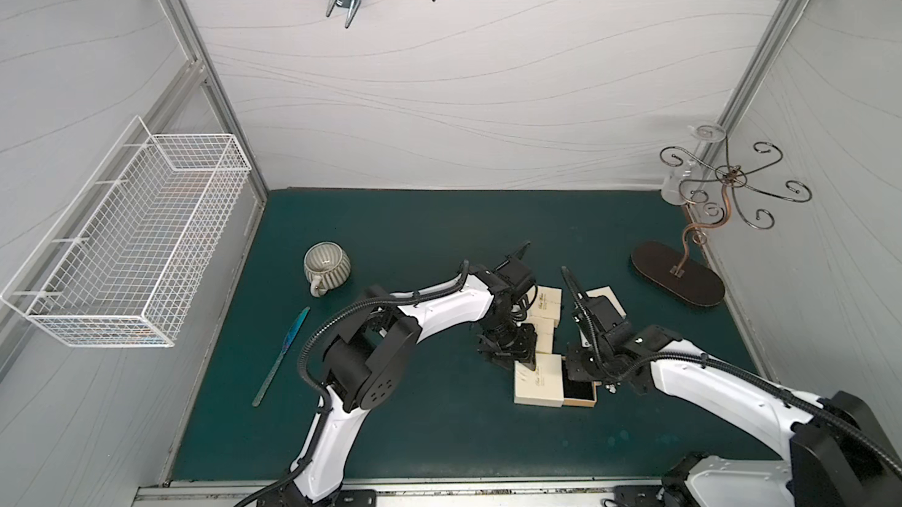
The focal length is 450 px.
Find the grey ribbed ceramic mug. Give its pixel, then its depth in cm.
(327, 262), 107.4 cm
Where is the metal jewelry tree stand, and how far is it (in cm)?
(715, 180), 82.4 cm
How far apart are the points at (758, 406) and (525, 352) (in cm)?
37.8
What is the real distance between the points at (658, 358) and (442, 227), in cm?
69.3
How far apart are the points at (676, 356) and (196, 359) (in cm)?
91.1
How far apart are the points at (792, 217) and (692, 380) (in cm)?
42.3
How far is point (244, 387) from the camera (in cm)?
88.5
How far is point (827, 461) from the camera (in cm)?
41.9
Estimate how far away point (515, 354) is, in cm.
81.0
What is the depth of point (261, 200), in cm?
124.2
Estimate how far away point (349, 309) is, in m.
0.48
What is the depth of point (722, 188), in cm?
85.0
